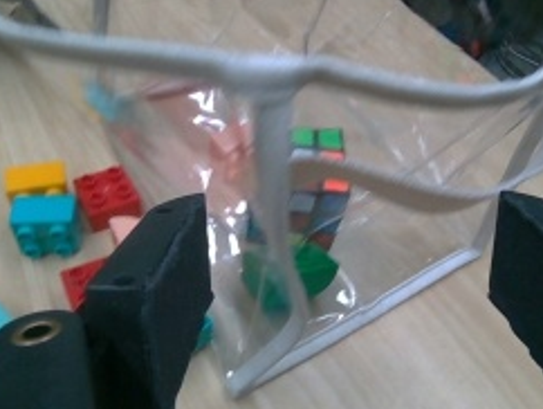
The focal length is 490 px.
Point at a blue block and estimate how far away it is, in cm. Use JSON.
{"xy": [45, 230], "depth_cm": 26.8}
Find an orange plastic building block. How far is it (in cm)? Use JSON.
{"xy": [39, 178], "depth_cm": 28.1}
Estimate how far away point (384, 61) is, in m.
0.500
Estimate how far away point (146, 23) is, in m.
0.459
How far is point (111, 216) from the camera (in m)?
0.298
